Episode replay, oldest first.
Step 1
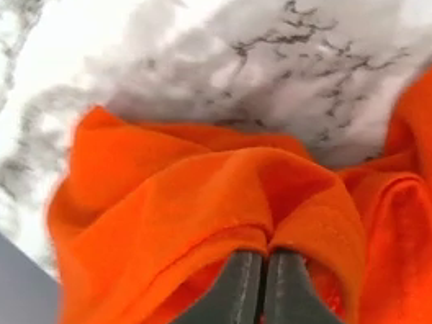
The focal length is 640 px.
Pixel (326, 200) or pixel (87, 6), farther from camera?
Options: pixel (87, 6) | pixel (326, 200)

pixel (87, 6)

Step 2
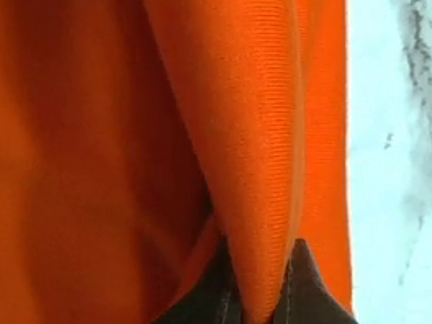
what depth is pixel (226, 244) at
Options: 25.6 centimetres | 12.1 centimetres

12.1 centimetres

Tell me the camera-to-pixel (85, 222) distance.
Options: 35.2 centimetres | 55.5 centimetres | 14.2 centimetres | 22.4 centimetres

14.2 centimetres

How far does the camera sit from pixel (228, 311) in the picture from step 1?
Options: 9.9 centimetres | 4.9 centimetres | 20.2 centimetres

9.9 centimetres

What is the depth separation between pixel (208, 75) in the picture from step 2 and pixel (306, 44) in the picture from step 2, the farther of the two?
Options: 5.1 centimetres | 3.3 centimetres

5.1 centimetres

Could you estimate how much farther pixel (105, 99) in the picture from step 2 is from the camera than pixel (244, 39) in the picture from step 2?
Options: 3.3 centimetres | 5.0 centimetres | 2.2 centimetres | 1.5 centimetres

3.3 centimetres

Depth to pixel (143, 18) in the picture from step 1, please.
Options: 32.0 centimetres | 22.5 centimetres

22.5 centimetres

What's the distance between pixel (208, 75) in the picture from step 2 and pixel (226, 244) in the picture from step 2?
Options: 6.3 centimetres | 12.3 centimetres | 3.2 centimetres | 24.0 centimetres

3.2 centimetres

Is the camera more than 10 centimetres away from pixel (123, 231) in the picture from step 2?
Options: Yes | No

Yes

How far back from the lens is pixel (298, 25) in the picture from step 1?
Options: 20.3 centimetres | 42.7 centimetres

20.3 centimetres

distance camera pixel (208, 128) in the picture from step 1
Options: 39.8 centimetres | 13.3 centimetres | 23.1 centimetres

23.1 centimetres

